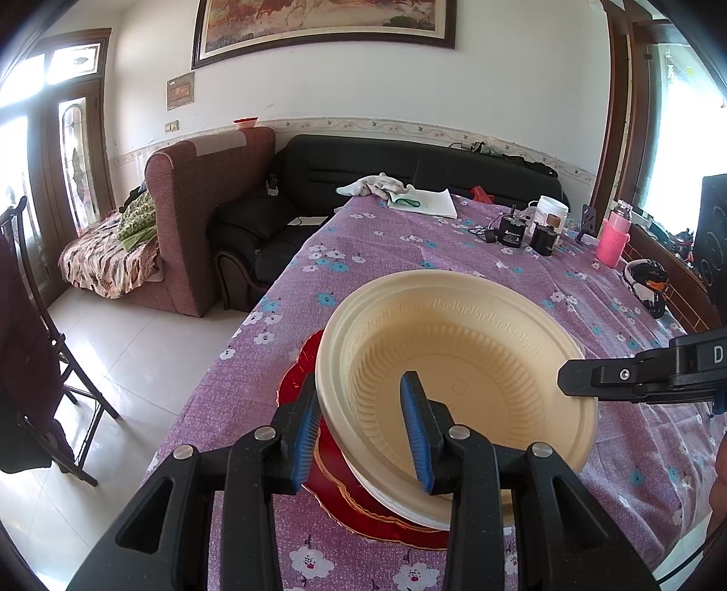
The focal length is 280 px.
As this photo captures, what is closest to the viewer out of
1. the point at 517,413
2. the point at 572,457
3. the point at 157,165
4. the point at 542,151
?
the point at 572,457

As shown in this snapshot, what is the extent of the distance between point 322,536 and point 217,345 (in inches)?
52.20

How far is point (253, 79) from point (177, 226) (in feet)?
4.261

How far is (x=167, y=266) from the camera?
3.790 feet

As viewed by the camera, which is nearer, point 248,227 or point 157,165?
point 157,165

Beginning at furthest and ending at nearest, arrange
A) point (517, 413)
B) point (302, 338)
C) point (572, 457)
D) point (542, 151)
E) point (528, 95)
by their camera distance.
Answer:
point (542, 151) > point (528, 95) > point (302, 338) > point (517, 413) > point (572, 457)

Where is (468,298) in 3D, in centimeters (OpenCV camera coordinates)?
(6.9, -0.5, 17.2)

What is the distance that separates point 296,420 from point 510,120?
6.704ft

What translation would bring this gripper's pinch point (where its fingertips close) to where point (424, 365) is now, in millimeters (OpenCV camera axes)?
(38, 2, 36)

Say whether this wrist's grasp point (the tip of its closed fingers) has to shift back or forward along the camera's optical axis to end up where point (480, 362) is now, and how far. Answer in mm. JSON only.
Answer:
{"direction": "forward", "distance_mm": 39}

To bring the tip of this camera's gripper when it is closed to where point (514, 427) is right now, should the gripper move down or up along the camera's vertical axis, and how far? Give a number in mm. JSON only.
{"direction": "down", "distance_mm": 36}

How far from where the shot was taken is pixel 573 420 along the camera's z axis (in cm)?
10.4

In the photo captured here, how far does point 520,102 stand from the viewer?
124.7 cm

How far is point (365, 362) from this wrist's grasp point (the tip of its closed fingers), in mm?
17

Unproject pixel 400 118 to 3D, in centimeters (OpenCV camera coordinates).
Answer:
(24.6, -120.5, 149.4)

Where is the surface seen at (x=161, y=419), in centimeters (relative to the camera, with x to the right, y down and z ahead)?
(-85.8, 48.2, 89.1)

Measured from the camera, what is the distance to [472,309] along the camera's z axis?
0.172 metres

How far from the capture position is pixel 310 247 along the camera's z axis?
1.427 ft

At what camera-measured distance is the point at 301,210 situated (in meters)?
1.562

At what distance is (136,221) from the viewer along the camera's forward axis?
4.262 ft

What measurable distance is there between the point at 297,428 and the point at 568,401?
0.137 m

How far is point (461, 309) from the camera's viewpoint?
6.83 inches

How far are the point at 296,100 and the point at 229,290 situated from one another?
1.343 metres

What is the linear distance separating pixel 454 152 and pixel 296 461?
176.6 cm

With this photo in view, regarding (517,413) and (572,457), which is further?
(517,413)

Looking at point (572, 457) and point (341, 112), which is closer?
point (572, 457)

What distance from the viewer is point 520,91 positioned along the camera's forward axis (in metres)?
1.196
